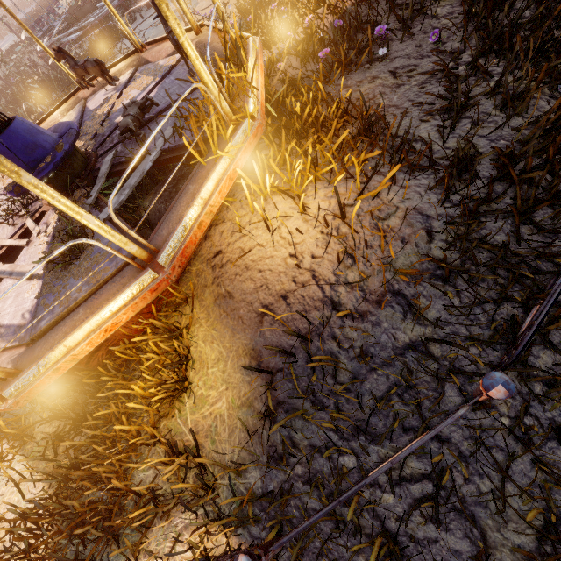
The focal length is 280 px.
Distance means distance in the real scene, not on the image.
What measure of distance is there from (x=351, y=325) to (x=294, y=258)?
85 centimetres

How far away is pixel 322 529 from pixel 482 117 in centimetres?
433

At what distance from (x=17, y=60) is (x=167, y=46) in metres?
26.8

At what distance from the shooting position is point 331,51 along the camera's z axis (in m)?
5.12

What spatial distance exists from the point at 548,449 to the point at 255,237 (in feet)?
9.98

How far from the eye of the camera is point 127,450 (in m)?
3.11

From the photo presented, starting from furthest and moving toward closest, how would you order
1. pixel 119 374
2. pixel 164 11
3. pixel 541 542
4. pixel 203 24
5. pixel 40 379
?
1. pixel 203 24
2. pixel 119 374
3. pixel 40 379
4. pixel 164 11
5. pixel 541 542

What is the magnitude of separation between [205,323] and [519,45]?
4589 mm

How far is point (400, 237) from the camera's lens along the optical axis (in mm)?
2607

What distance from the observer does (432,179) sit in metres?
2.94

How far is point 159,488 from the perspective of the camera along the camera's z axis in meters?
2.89

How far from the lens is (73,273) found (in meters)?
3.54

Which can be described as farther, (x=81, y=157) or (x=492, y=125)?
(x=81, y=157)

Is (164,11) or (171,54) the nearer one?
(164,11)

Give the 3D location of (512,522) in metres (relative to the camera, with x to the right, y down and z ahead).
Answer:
(1.65, 1.72, 2.00)

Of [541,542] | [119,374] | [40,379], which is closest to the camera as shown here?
[541,542]

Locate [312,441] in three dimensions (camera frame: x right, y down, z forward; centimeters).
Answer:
(28, 141, 246)

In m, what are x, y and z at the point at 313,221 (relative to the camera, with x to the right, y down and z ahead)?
(0.34, -0.61, 2.89)

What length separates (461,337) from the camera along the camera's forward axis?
2.36 meters

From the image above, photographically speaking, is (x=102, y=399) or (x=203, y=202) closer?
(x=203, y=202)

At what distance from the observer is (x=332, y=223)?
9.20 feet

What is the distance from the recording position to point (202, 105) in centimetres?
380

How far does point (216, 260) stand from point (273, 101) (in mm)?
3299
